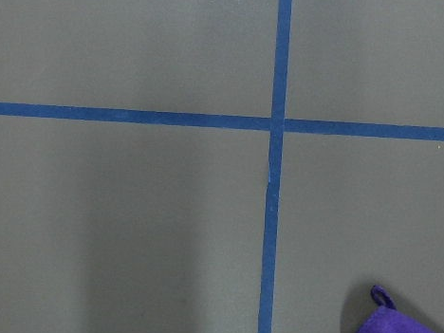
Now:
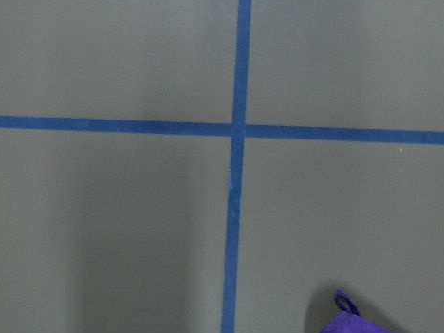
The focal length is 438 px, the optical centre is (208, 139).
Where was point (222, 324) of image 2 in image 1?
[259, 317]
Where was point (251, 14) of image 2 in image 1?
[292, 8]
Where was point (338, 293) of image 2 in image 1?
[374, 288]
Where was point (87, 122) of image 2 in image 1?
[125, 114]
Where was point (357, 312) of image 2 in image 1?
[393, 306]
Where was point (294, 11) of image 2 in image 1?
[335, 6]
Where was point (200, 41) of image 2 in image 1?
[240, 34]
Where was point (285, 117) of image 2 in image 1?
[324, 112]
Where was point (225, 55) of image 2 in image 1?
[264, 49]
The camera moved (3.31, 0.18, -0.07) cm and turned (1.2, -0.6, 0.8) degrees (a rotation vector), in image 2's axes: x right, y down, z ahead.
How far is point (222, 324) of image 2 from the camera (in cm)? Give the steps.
Match in image 1: (259, 317)
Lens distortion: small
With the camera's turn undone = (259, 317) rotated by (-1.2, 0.6, -0.8) degrees = (267, 327)
Parallax in x = 267 - 222 = 45 px
Pixels from centre = 267 - 208 = 59 px
Depth = (focal length · move right - pixels from centre · move ahead) / parallax = (438 · 3.31 - 59 · (-0.07)) / 45 = (1449.78 - (-4.13)) / 45 = 1453.91 / 45 = 32.3 cm
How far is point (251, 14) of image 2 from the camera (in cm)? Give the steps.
Match in image 1: (292, 8)
Lens distortion: small
With the camera's turn undone = (292, 8) rotated by (-1.2, 0.6, -0.8) degrees = (294, 16)
Parallax in x = 294 - 251 = 43 px
Pixels from centre = 294 - 208 = 86 px
Depth = (focal length · move right - pixels from centre · move ahead) / parallax = (438 · 3.31 - 86 · (-0.07)) / 43 = (1449.78 - (-6.02)) / 43 = 1455.8 / 43 = 33.9 cm
